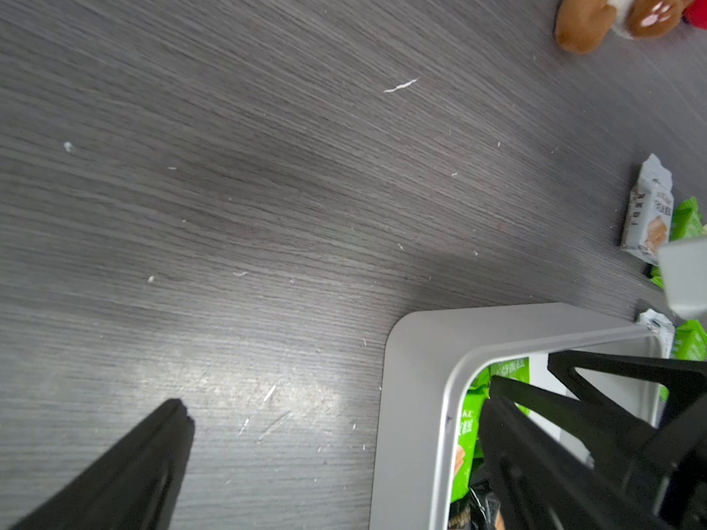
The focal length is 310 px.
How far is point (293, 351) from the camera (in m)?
0.168
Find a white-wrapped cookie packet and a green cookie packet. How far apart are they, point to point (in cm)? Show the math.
White-wrapped cookie packet: pixel (651, 205), depth ≈ 26.6 cm
Green cookie packet: pixel (468, 449), depth ≈ 18.0 cm
Gap in the image plane ≈ 24.2 cm
Depth gap = 26.6 - 18.0 = 8.6 cm
Straight-line distance = sqrt(gap in the image plane^2 + depth gap^2) = sqrt(24.2^2 + 8.6^2) = 25.7 cm
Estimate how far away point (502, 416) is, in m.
0.088
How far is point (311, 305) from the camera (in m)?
0.169
